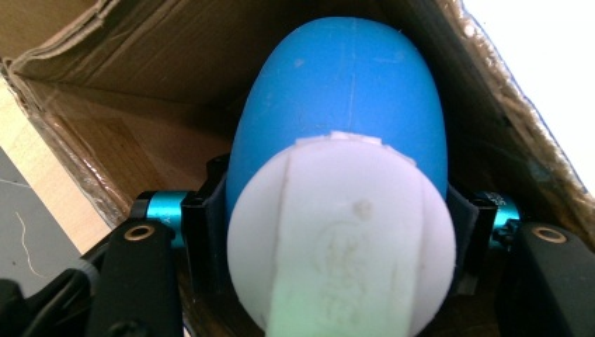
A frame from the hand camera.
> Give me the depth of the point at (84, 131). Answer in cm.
8.7cm
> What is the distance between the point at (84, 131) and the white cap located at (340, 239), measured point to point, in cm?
8.0cm
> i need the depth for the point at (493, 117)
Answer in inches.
3.0in
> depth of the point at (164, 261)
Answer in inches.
2.5in
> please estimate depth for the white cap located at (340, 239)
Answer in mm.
57mm
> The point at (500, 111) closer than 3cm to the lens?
no
